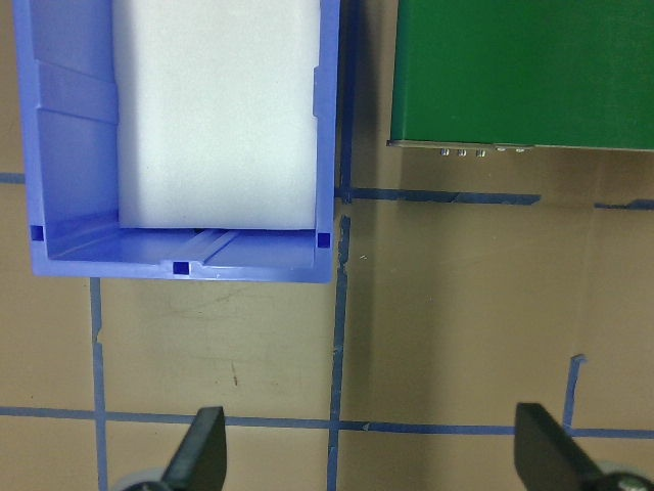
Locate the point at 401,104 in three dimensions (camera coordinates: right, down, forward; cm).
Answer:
(5.5, -11.1, 37.1)

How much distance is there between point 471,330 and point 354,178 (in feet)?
0.624

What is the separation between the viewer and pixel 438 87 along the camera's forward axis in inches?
14.30

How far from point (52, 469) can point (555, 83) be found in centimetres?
61.0

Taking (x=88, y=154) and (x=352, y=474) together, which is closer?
(x=88, y=154)

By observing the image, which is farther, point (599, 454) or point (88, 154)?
point (599, 454)

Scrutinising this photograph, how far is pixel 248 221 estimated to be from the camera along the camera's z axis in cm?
41.8

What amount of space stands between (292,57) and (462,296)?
269mm

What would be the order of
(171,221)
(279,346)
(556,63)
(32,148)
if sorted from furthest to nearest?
1. (279,346)
2. (171,221)
3. (556,63)
4. (32,148)

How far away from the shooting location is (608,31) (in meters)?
0.353

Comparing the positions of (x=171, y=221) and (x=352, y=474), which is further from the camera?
(x=352, y=474)

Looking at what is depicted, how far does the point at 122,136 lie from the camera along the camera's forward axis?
407 mm

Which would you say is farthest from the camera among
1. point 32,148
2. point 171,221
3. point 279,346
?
point 279,346

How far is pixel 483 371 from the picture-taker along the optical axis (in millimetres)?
476

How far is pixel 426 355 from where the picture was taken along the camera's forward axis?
474mm

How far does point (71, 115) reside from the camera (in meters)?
0.341

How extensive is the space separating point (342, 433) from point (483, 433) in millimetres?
146

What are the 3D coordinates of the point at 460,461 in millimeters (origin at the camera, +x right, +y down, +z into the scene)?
(135, 226, 495)

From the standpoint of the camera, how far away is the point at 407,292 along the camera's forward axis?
461 mm

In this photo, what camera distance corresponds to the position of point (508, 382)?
1.567 ft

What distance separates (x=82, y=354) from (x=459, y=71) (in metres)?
0.442

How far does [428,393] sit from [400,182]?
216 mm

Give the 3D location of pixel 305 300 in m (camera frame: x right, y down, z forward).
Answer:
(-0.026, 0.053, 0.464)
